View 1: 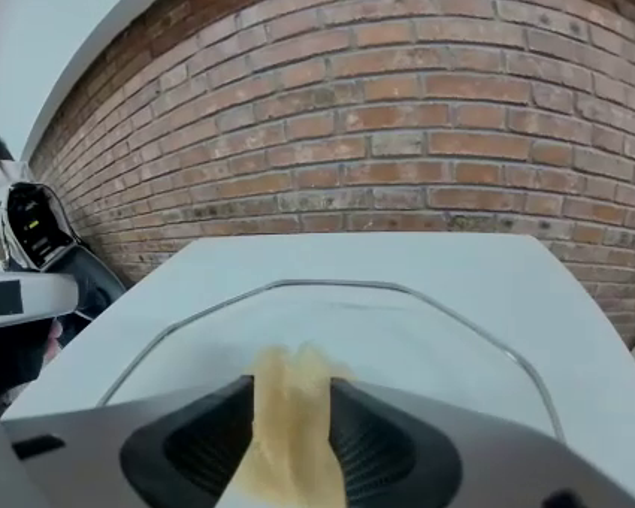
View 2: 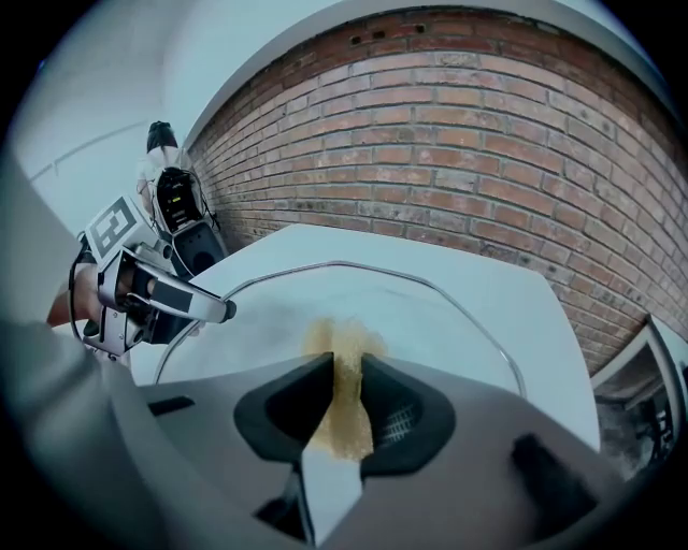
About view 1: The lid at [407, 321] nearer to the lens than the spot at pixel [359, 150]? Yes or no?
yes

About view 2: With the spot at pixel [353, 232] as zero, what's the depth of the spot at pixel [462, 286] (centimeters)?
My estimate is -22.4 centimeters.

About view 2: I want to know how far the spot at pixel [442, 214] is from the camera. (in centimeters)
43.4 centimeters or so.

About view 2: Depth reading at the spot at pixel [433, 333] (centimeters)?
Approximately 19.8 centimeters.

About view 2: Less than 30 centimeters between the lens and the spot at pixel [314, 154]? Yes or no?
no

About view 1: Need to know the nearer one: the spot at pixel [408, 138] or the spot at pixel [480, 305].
It looks like the spot at pixel [480, 305] is nearer.

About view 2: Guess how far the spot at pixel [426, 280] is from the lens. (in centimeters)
28.8 centimeters, roughly.

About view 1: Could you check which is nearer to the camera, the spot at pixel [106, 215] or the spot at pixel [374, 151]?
It looks like the spot at pixel [374, 151] is nearer.

